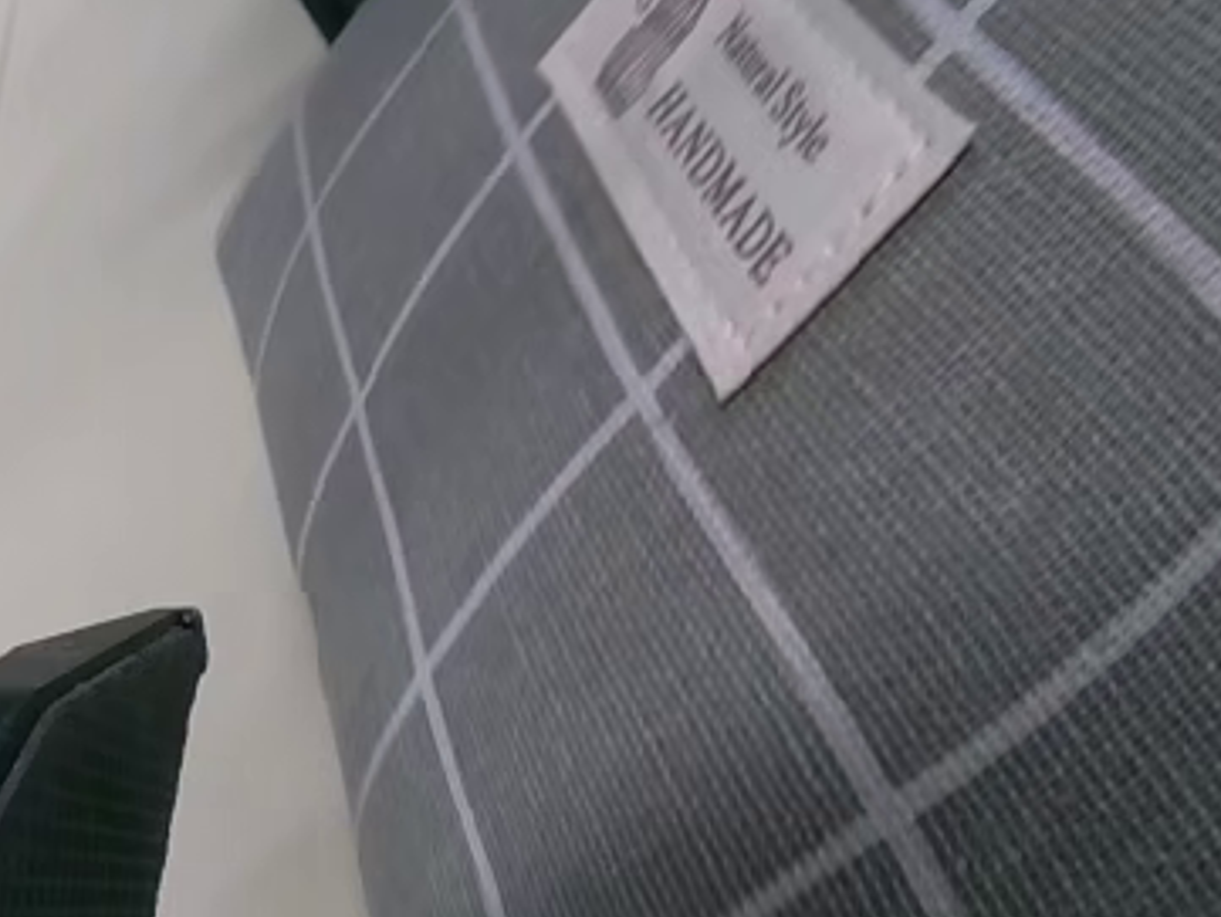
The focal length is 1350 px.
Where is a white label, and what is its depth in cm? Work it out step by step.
Location: (755, 130)
Opposite edges: (627, 222), (848, 7)
Span in pixels = sqrt((848 - 627)^2 + (222 - 7)^2) = 308 px
Real span: about 2.8 cm
Depth = focal length * real span / span in pixels = 1350 * 2.8 / 308 = 12.3 cm
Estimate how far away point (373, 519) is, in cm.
15.4
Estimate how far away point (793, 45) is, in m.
0.12
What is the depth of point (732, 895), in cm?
9.9
